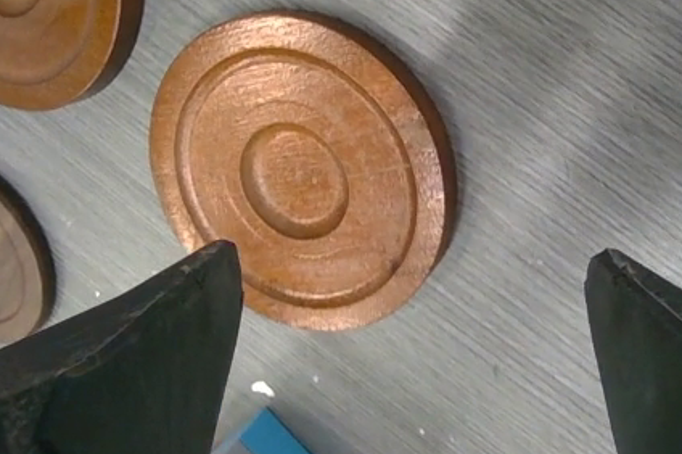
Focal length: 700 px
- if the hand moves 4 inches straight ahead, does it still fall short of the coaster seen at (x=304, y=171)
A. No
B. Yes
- A. No
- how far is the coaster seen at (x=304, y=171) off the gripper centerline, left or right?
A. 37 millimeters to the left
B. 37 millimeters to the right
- A. 37 millimeters to the left
